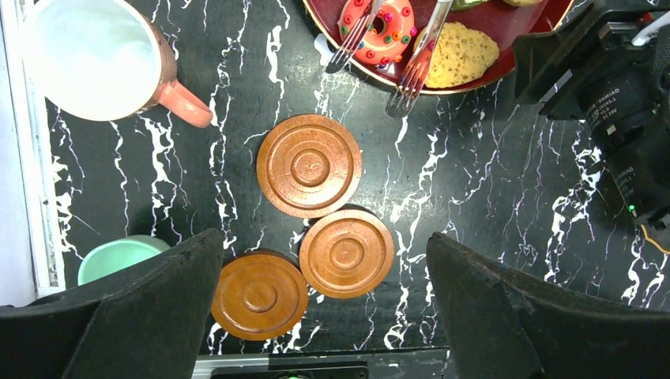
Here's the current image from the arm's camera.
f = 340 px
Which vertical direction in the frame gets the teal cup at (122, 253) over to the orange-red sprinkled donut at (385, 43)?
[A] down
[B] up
[B] up
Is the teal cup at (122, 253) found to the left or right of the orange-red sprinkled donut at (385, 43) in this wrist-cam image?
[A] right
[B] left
[B] left
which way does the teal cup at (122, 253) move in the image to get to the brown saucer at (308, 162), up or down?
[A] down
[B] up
[B] up
